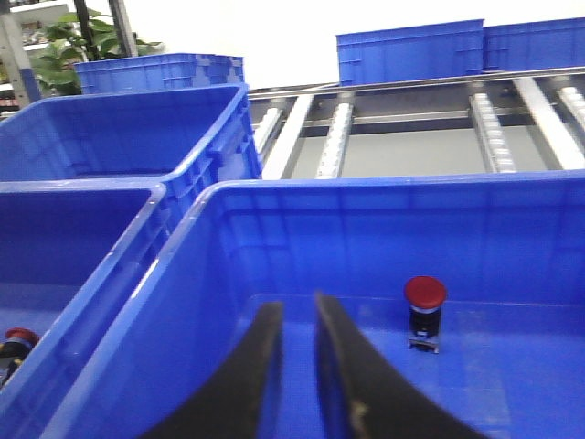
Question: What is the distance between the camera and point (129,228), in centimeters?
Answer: Depth: 43.6 centimeters.

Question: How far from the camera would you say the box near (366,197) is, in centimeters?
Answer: Looks like 44.9 centimeters.

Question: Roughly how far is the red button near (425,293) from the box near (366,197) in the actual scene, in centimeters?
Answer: Just about 10.7 centimeters.

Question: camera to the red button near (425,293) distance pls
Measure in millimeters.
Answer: 426 millimeters from the camera.

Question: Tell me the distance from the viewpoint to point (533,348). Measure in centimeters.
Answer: It's roughly 44.3 centimeters from the lens.

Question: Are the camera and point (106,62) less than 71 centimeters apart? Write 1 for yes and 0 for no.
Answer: 0

